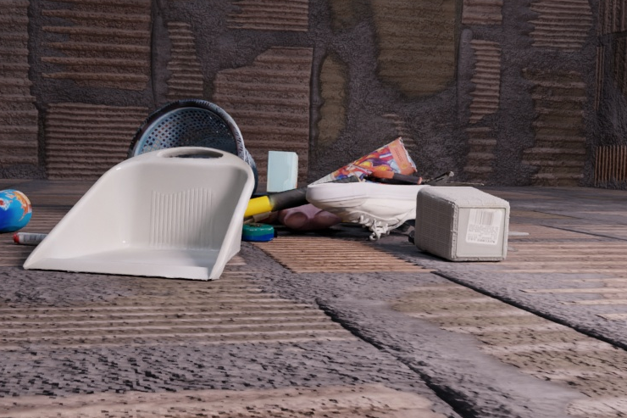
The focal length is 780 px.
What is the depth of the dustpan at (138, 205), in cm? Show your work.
Edge pixels: (47, 233), (240, 245)
Physical size ~ 23.2 cm
Size in pixels = sqrt((240 - 47)**2 + (245 - 233)**2) = 193 px
Depth = focal length * physical size / size in pixels = 780 * 23.2 / 193 = 93.8 cm
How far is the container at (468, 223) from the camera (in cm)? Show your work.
Edge pixels: (415, 224), (509, 224)
Physical size ~ 12.3 cm
Size in pixels = 509 - 415 = 94 px
Depth = focal length * physical size / size in pixels = 780 * 12.3 / 94 = 102.1 cm
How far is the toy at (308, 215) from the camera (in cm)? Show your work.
Edge pixels: (276, 221), (334, 214)
Physical size ~ 10.0 cm
Size in pixels = sqrt((334 - 276)**2 + (221 - 214)**2) = 58 px
Depth = focal length * physical size / size in pixels = 780 * 10.0 / 58 = 134.5 cm
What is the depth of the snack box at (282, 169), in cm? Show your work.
Edge pixels: (280, 150), (280, 192)
Physical size ~ 7.8 cm
Size in pixels = 192 - 150 = 42 px
Depth = focal length * physical size / size in pixels = 780 * 7.8 / 42 = 144.9 cm
